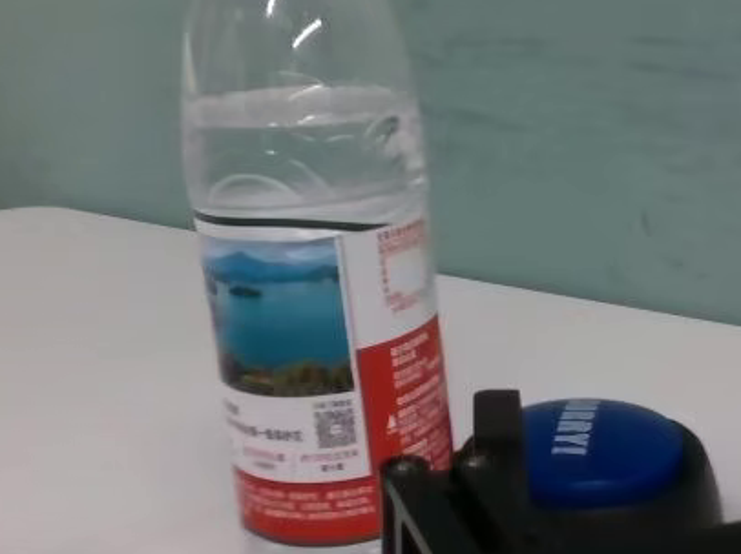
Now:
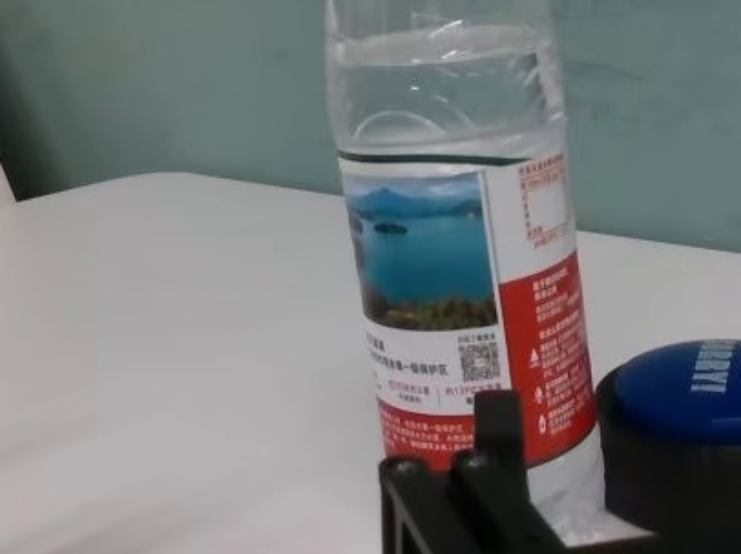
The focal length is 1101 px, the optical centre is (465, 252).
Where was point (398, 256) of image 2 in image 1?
[253, 320]
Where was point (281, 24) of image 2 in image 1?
[163, 61]
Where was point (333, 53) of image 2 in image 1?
[189, 111]
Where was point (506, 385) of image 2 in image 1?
[361, 452]
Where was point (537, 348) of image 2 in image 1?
[395, 415]
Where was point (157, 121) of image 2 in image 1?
[32, 154]
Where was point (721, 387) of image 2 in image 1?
[582, 449]
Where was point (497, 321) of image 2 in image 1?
[354, 387]
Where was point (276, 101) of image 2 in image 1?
[156, 138]
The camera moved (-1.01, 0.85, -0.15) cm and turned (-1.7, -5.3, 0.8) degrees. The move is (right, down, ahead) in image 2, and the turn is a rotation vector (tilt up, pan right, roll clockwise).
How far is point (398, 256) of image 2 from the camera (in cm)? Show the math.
Match in image 1: (253, 320)
Lens distortion: small
Without the rotation = (253, 320) rotated by (1.7, 5.3, -0.8) degrees = (358, 289)
Disparity in x = 358 − 398 = -40 px
Pixels from centre = 358 − 465 = -107 px
Depth = (focal length × move right − pixels from centre × move ahead) ÷ disparity = (1101 × (-1.01) − (-107) × (-0.15)) ÷ (-40) = (-1112.01 − 16.05) ÷ (-40) = -1128.06 ÷ (-40) = 28.2 cm
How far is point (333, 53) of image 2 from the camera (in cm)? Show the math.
Match in image 1: (189, 111)
Lens distortion: small
Without the rotation = (189, 111) rotated by (1.7, 5.3, -0.8) degrees = (292, 84)
Disparity in x = 292 − 333 = -41 px
Pixels from centre = 292 − 465 = -173 px
Depth = (focal length × move right − pixels from centre × move ahead) ÷ disparity = (1101 × (-1.01) − (-173) × (-0.15)) ÷ (-41) = (-1112.01 − 25.95) ÷ (-41) = -1137.96 ÷ (-41) = 27.8 cm
